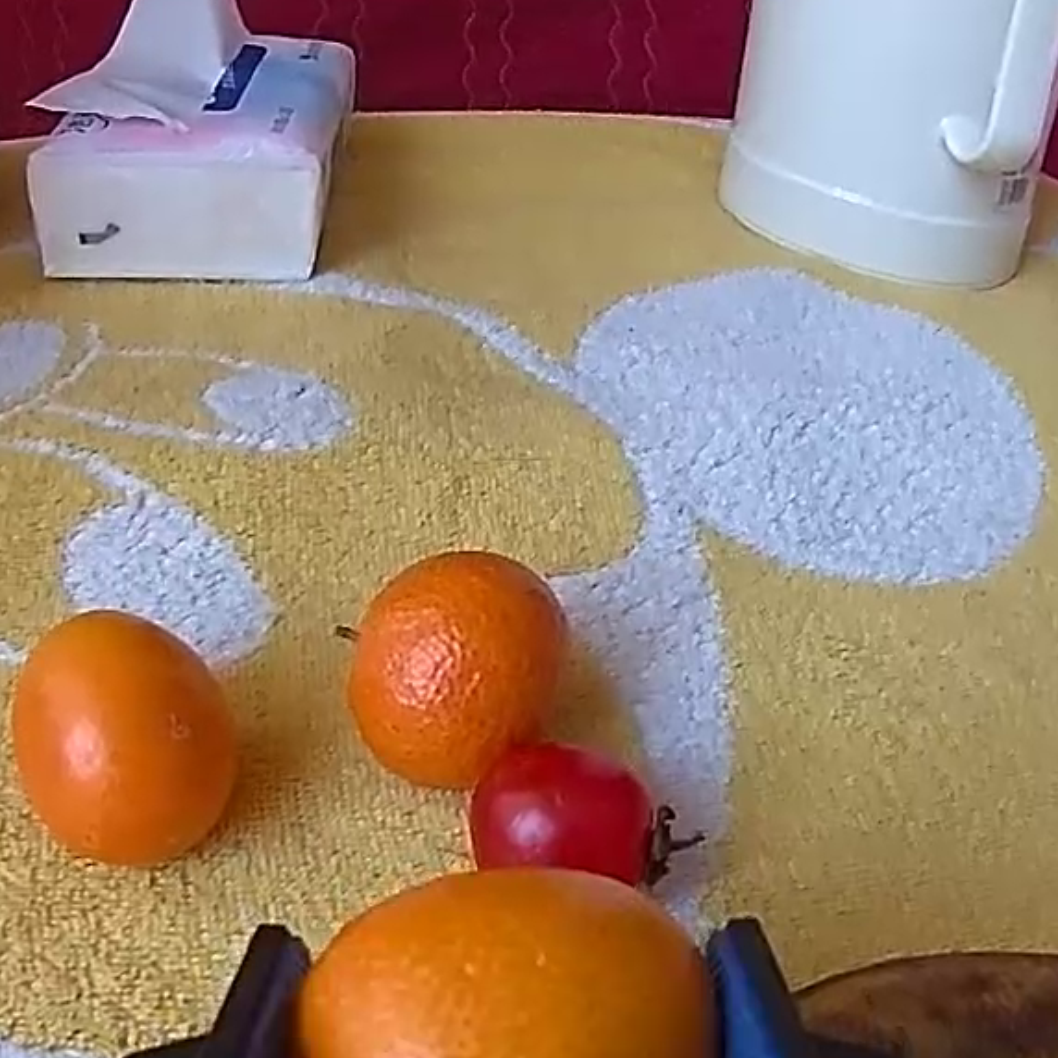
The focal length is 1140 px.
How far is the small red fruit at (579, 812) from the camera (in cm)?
17.2
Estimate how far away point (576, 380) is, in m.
0.30
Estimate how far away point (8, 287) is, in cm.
32.7
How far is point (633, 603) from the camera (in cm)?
23.3
